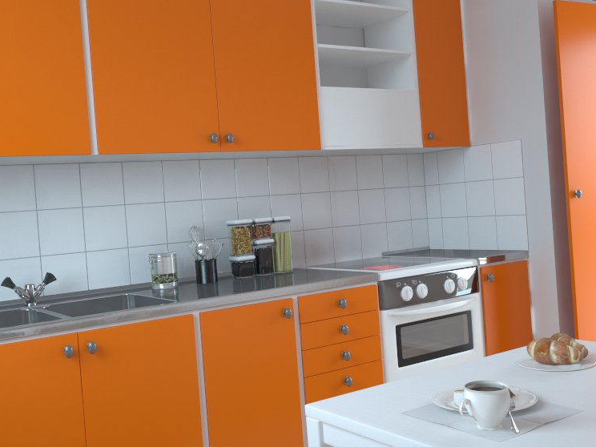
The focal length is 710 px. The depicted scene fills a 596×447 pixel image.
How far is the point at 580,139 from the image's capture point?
3.37 metres

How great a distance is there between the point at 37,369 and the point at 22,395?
3.4 inches

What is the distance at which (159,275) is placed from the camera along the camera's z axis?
2.92 meters

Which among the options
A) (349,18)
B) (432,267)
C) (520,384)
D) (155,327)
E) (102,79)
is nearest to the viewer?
(520,384)

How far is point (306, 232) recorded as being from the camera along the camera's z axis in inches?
142

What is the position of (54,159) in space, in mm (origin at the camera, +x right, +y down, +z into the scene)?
(-935, -245, 2701)

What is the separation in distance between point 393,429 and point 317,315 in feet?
5.12

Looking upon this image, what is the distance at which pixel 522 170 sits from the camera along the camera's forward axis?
353 cm

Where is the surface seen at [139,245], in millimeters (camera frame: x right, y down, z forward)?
(-691, 96, 3080)

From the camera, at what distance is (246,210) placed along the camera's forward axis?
3396 mm

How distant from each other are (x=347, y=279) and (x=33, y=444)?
4.34ft

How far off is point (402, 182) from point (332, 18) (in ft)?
3.26

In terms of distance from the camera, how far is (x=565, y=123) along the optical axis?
332 cm

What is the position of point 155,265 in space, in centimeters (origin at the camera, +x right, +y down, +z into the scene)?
(-59, 17, 292)

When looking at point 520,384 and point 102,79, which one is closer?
point 520,384

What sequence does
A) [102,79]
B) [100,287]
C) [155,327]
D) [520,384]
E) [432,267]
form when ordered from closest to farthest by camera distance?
[520,384], [155,327], [102,79], [100,287], [432,267]

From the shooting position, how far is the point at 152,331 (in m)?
2.39

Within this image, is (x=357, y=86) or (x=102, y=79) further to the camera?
(x=357, y=86)

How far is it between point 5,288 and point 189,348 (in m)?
0.84

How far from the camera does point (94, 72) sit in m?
2.61

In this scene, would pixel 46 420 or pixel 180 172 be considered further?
pixel 180 172

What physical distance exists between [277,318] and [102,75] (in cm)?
112

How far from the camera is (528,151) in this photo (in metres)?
3.50
